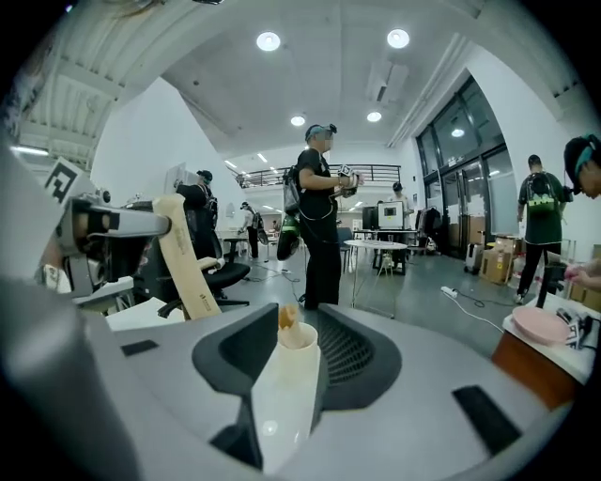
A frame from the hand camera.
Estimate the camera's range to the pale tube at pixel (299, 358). The pale tube at pixel (299, 358) appears at a camera distance of 0.22 meters.
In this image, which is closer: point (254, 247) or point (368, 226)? Comparing point (254, 247) and point (368, 226), the smaller distance from the camera belongs to point (368, 226).
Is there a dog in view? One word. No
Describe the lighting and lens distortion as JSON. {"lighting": "bright indoor ceiling lights", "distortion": "strong fisheye"}
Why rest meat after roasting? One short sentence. Resting helps the meat keep its juices when it is cut.
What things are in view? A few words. People, tables, chairs, boxes, gripper, ceiling lights
